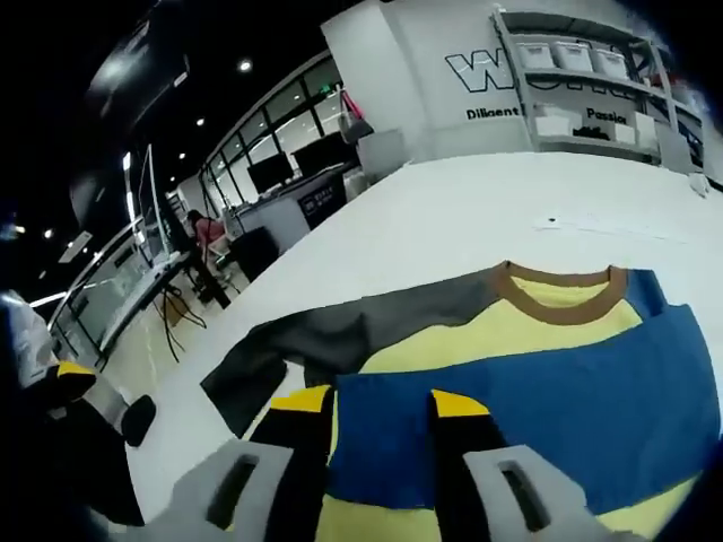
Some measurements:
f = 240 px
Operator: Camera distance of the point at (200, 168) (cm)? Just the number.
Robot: 440
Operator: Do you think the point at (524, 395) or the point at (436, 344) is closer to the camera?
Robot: point at (524, 395)
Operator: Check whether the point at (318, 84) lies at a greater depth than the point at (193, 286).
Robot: no
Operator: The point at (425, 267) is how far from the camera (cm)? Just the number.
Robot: 27
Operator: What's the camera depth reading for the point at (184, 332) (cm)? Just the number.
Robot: 235
